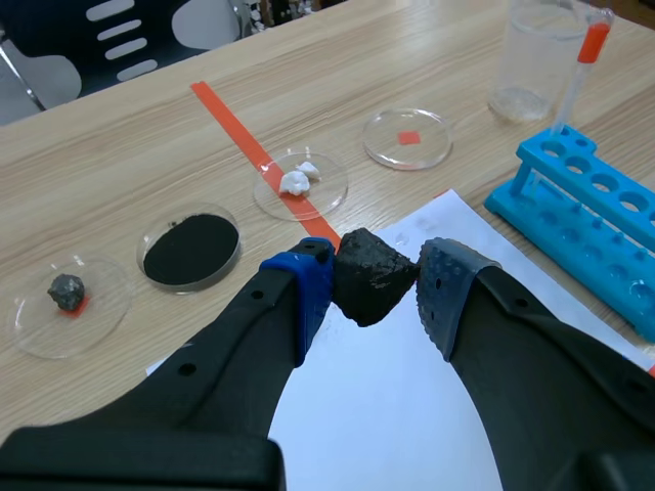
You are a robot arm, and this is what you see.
farther from lens, the blue rack or the white paper @ (x=376, y=414) - the blue rack
object width the dark mineral @ (x=374, y=275) - 2.6 centimetres
